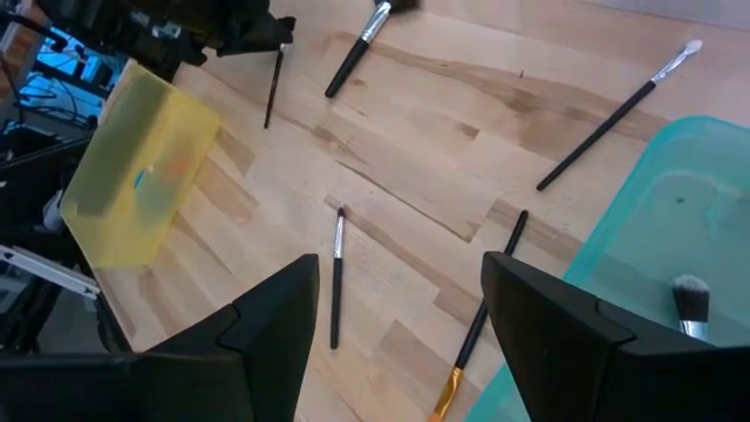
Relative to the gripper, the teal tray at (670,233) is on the right.
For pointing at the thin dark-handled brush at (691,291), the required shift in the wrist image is down.
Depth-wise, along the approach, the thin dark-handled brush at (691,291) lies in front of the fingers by 10 cm.
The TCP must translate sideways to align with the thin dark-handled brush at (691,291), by 18 cm right.
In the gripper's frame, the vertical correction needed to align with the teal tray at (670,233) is 4 cm down.
